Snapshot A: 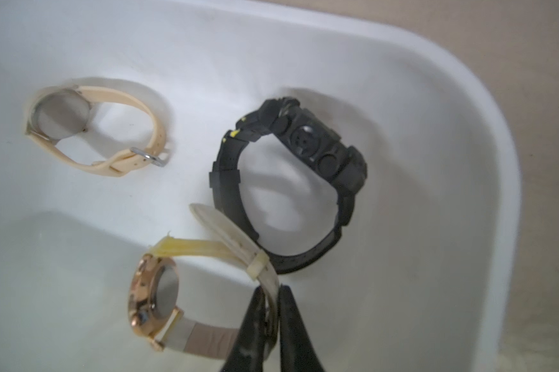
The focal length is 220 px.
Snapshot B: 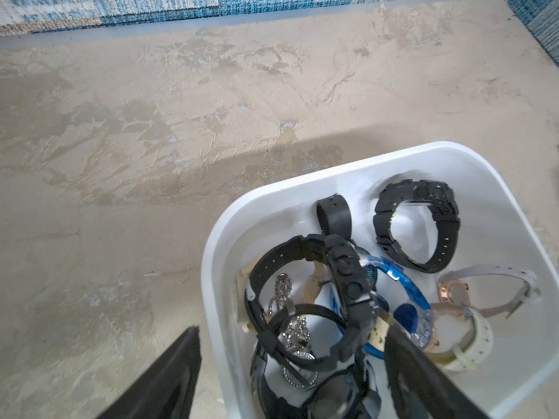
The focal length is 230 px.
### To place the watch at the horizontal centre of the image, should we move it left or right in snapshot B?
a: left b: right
a: left

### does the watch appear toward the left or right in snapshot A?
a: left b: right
a: left

